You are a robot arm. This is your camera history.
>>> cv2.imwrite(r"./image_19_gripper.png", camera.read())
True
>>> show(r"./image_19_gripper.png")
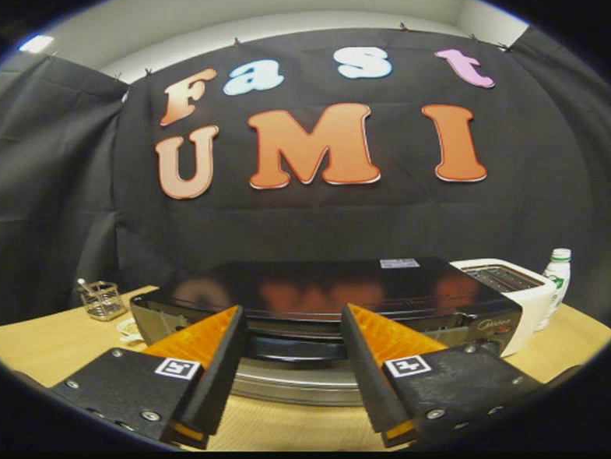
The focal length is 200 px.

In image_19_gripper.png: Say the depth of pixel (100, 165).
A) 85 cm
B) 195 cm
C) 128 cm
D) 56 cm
D

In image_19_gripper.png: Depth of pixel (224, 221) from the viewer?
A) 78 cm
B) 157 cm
A

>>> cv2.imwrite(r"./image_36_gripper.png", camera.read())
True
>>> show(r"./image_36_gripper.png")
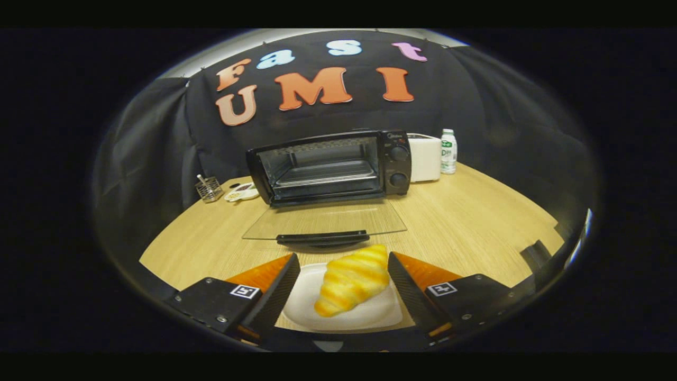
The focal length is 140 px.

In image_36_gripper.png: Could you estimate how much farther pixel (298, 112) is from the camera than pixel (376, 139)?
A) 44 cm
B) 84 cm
A

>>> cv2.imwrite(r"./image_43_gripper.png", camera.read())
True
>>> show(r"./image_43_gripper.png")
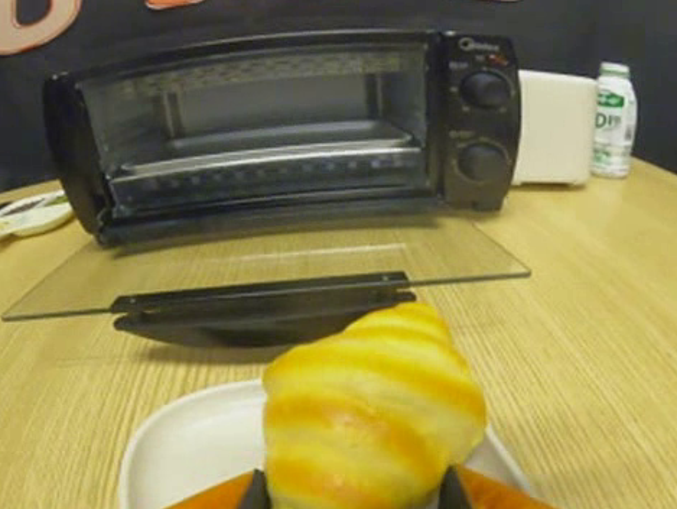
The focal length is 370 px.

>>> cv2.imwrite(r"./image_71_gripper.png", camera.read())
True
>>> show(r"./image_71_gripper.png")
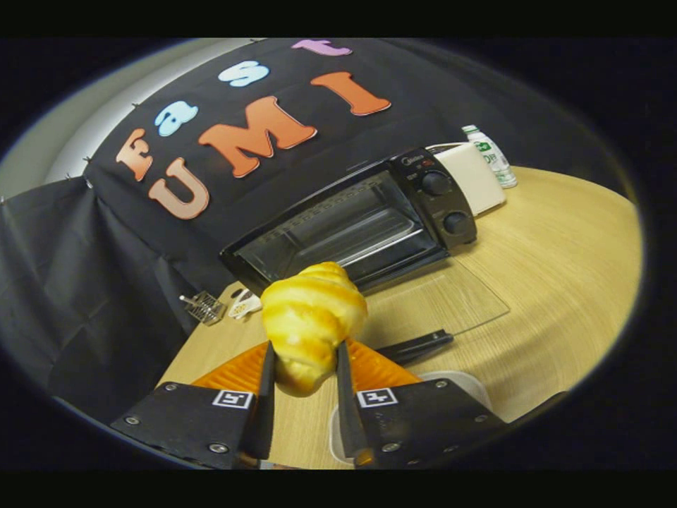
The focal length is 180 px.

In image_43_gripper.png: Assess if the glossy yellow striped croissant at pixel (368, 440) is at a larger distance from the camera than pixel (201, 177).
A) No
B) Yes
A

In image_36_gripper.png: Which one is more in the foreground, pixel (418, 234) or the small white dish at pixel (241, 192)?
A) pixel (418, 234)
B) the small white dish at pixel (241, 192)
A

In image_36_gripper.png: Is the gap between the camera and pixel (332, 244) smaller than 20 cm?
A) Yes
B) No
B

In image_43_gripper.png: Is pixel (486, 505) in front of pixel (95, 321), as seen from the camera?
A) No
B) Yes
B

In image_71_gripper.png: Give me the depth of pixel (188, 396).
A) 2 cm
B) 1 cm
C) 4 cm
C

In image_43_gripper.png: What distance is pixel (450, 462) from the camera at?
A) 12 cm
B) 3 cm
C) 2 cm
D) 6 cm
A

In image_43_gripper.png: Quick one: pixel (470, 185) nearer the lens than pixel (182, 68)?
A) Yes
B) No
B

